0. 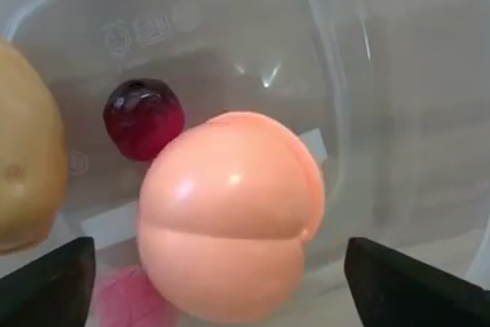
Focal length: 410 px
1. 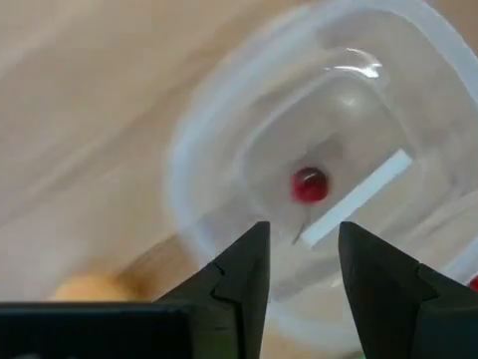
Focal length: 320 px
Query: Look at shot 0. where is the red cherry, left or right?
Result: left
